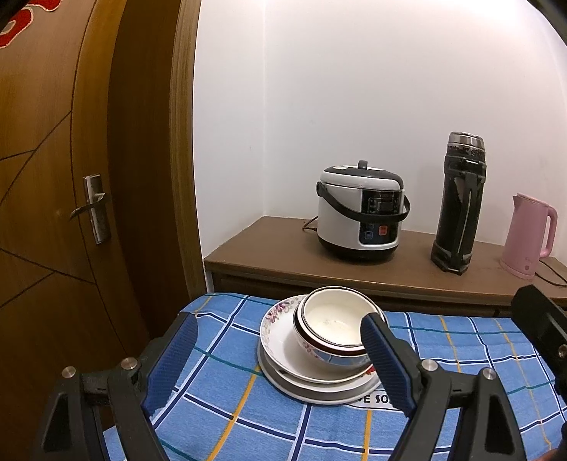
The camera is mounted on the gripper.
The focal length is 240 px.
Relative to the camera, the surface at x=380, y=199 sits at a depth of 459 mm.
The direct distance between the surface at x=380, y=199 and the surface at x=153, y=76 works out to 522 mm.
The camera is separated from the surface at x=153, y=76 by 335 mm.
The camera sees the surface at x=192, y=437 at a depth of 170 mm.
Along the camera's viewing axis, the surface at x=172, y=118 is 361 mm out.
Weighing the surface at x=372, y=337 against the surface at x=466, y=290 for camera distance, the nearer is the surface at x=372, y=337.
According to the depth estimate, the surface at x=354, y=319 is 315 mm from the camera.
